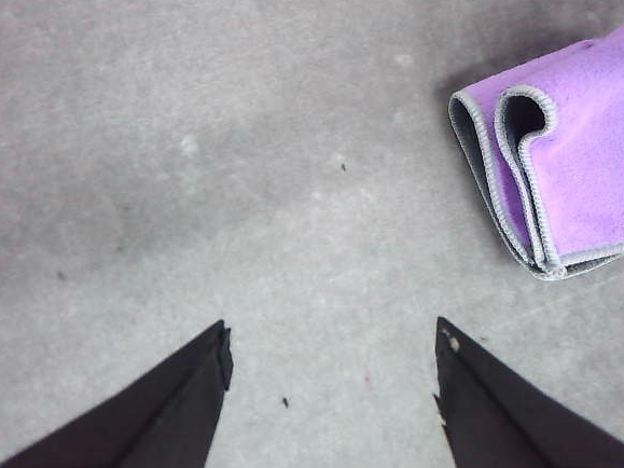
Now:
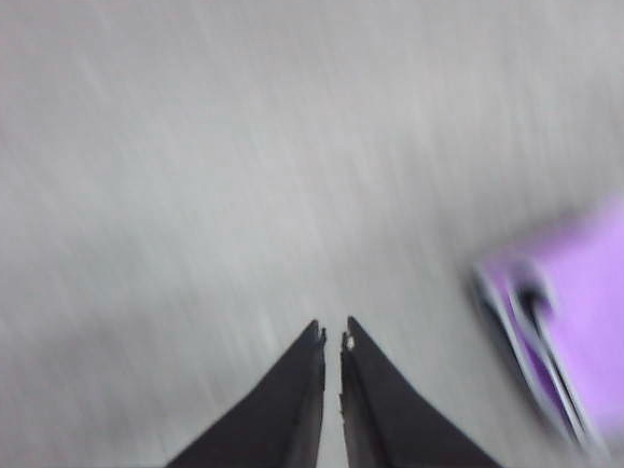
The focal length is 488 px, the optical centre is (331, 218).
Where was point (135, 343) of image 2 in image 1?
[27, 178]
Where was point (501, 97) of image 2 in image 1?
out of view
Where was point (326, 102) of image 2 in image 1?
out of view
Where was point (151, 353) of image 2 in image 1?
[50, 191]
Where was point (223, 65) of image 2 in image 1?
out of view
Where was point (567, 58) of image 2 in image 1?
out of view
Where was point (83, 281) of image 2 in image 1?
out of view
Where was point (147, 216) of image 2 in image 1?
[26, 6]
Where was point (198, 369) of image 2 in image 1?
[113, 212]
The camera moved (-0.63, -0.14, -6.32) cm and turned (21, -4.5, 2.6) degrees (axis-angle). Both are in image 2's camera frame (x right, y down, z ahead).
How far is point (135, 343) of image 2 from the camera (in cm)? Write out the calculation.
In image 1: (27, 178)
Lens distortion: small
Without the rotation = (27, 178) rotated by (-21, 4.5, -2.6) degrees = (69, 372)
Disparity in x = 69 − 135 = -66 px
Pixels from centre = 69 − 331 = -262 px
Depth = (focal length × move right − pixels from centre × move ahead) ÷ disparity = (488 × (-0.63) − (-262) × (-6.32)) ÷ (-66) = (-307.44 − 1655.84) ÷ (-66) = -1963.28 ÷ (-66) = 29.7 cm
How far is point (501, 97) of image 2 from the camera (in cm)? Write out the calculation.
In image 1: out of view, so can't triangulate
Estimated depth ≈ 41.7 cm
